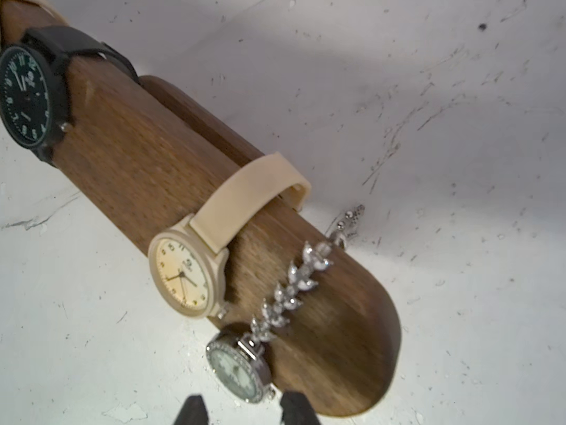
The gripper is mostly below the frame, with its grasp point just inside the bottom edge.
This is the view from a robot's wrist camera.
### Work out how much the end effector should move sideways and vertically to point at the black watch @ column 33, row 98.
left: 86 mm; up: 62 mm

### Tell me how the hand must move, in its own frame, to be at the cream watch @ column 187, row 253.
left: 19 mm; up: 23 mm; forward: 38 mm

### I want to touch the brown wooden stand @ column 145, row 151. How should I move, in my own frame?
left: 38 mm; up: 48 mm; forward: 66 mm

